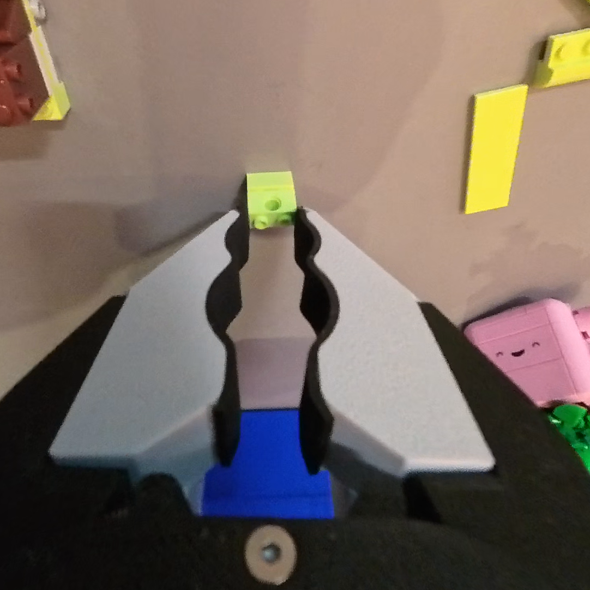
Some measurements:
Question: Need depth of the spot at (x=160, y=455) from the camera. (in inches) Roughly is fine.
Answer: approx. 3 inches

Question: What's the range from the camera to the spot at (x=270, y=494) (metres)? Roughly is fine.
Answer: approx. 0.23 metres

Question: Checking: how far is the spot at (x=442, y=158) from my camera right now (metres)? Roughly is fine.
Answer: approx. 0.16 metres

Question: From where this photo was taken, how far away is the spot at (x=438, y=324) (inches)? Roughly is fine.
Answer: approx. 4 inches

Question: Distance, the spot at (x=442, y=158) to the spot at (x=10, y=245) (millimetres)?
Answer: approx. 167 millimetres

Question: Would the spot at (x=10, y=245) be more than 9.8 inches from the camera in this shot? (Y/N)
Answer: N

